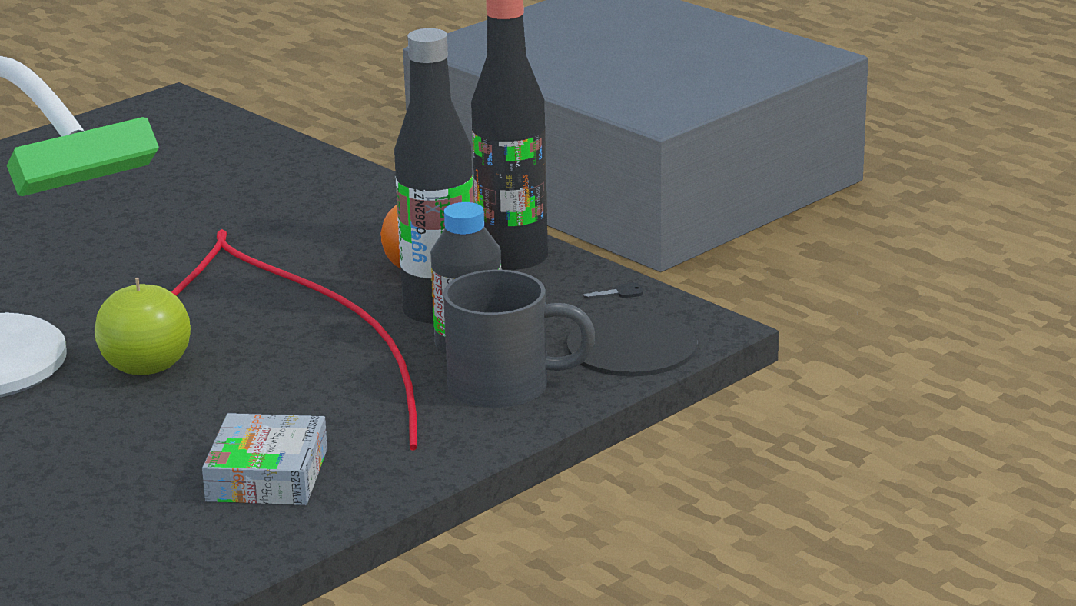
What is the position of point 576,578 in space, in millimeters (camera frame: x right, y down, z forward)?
(44, 316, 2622)

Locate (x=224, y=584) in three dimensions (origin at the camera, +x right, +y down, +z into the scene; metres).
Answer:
(-0.204, 0.183, 1.488)

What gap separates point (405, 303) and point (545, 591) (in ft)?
2.780

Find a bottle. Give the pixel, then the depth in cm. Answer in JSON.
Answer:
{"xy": [427, 167], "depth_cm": 175.7}

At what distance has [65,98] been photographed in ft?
13.217

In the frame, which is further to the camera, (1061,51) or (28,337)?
(1061,51)

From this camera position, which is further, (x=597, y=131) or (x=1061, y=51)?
(x=1061, y=51)

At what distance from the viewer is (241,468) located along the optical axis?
1.566 meters

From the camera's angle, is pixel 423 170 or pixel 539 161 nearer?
pixel 423 170

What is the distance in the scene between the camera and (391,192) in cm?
205.2

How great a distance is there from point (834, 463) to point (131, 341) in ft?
4.347

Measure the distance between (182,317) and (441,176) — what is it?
22.5 cm

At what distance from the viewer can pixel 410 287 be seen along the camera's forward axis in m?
1.813

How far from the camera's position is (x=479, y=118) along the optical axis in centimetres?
185.3

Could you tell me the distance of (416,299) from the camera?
1.813 m

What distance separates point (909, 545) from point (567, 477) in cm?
43.1

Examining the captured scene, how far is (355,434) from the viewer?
1660 mm

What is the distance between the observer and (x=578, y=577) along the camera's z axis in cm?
262.5
